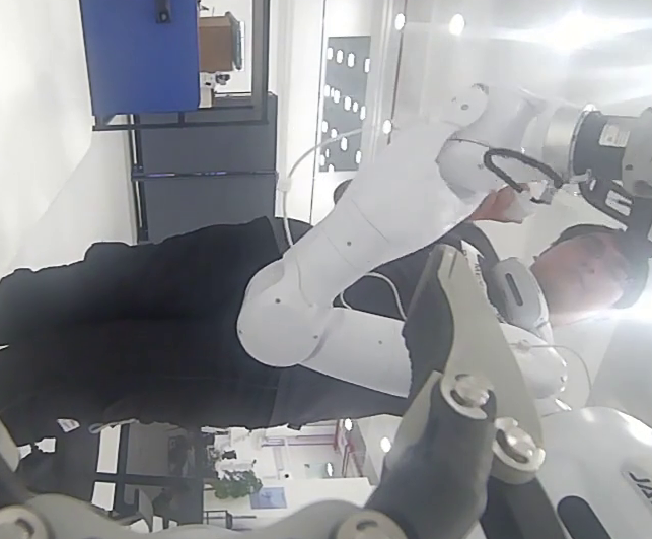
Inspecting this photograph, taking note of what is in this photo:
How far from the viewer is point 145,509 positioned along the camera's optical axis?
1387 millimetres

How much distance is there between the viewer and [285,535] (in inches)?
2.67

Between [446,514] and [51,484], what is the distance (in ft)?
5.457

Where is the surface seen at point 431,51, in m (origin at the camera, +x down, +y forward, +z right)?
(-2.938, 6.839, 1.420)

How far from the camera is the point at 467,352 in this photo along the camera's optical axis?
104mm

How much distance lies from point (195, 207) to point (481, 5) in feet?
14.114

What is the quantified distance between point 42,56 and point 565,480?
23.09 inches

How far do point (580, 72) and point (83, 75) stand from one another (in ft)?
18.618

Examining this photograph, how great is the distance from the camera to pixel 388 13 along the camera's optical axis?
707.2cm

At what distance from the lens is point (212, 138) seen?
14.212ft

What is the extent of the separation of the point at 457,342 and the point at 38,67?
1.441 feet

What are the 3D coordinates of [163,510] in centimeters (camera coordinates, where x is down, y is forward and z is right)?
(84.7, 166.5, -55.4)

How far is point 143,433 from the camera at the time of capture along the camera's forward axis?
6.232ft

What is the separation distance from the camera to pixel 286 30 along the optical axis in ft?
22.532

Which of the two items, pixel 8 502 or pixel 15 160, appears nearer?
pixel 8 502

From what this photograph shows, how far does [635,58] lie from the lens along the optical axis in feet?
15.851

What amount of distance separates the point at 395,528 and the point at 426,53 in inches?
299.67

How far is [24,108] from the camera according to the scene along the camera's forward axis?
34.9 cm

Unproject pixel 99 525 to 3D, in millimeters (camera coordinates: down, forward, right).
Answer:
(35, 62, -29)
